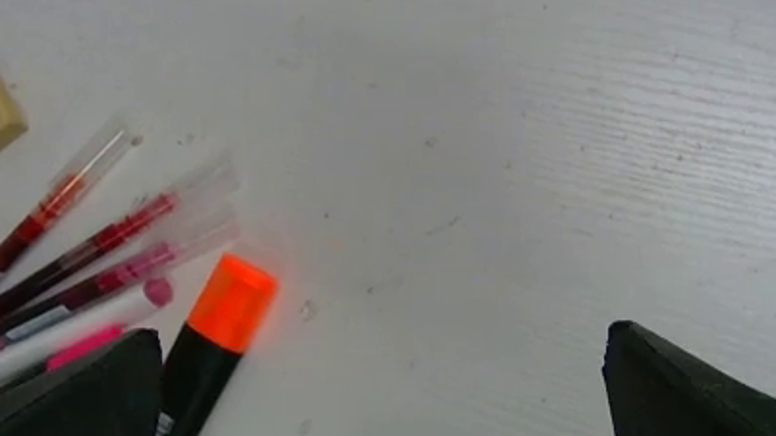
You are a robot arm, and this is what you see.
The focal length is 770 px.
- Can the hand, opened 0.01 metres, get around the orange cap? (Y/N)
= N
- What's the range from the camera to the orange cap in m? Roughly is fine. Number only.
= 0.30
